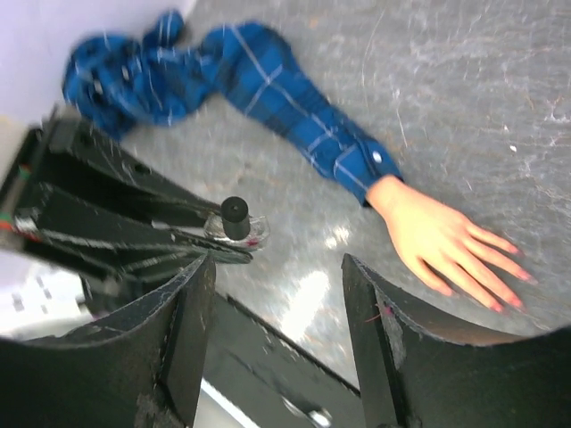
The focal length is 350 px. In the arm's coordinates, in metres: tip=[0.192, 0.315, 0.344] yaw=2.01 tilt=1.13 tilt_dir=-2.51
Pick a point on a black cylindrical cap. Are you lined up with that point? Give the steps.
Black cylindrical cap: at (235, 207)
Spot straight below the gripper: (381, 283)
Offset right in the picture ≈ -0.030 m
Offset up in the picture ≈ 0.031 m
Picture right, in the arm's axes = (cos(yaw), sin(yaw)) = (cos(2.01), sin(2.01)) = (-0.425, 0.905)
Picture up, in the arm's axes = (-sin(yaw), cos(yaw)) = (-0.905, -0.425)
Move = offset right · picture right + offset up · picture up = -0.030 · (-0.425, 0.905) + 0.031 · (-0.905, -0.425) = (-0.015, -0.040) m
New position = tip + move = (0.192, 0.315) + (-0.015, -0.040) = (0.177, 0.275) m
Length of the move = √((-0.015)² + (-0.040)²) = 0.043 m
Lined up (within 0.02 m)? 0.043 ≥ 0.02, so no
